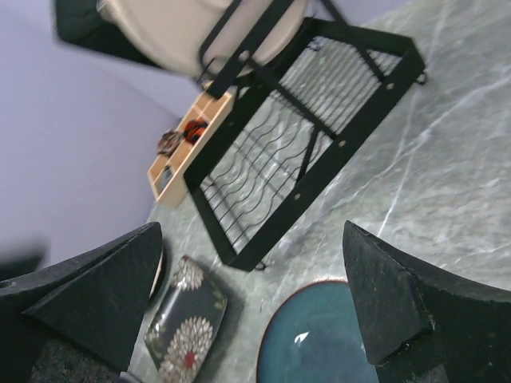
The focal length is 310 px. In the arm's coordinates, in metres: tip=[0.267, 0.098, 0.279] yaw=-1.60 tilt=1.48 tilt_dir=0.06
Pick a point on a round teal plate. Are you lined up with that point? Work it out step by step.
Round teal plate: pixel (311, 345)
Spot straight below the gripper: (443, 314)
Gap right in the image: about -0.156 m
Gap up in the image: about -0.019 m
Image right, in the arm's axes = (cos(yaw), sin(yaw)) = (cos(-1.60), sin(-1.60)) = (-0.029, -1.000)
Image up, in the arm's axes = (-sin(yaw), cos(yaw)) = (1.000, -0.029)
Move = gap right * image right + gap up * image up = -0.156 * (-0.029, -1.000) + (-0.019) * (1.000, -0.029) = (-0.014, 0.157) m
Target = tip + move = (0.267, 0.098) + (-0.014, 0.157) = (0.253, 0.255) m
Distance to move = sqrt((-0.014)^2 + 0.157^2) = 0.158 m
Lined up (within 0.02 m)? 0.158 >= 0.02, so no
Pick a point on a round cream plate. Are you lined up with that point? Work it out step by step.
Round cream plate: pixel (168, 29)
Spot straight below the gripper: (443, 314)
Gap right in the image: about -0.075 m
Gap up in the image: about 0.209 m
Image right, in the arm's axes = (cos(yaw), sin(yaw)) = (cos(-1.60), sin(-1.60)) = (-0.029, -1.000)
Image up, in the arm's axes = (-sin(yaw), cos(yaw)) = (1.000, -0.029)
Move = gap right * image right + gap up * image up = -0.075 * (-0.029, -1.000) + 0.209 * (1.000, -0.029) = (0.211, 0.069) m
Target = tip + move = (0.267, 0.098) + (0.211, 0.069) = (0.478, 0.167) m
Distance to move = sqrt(0.211^2 + 0.069^2) = 0.222 m
Lined up (within 0.02 m)? 0.222 >= 0.02, so no
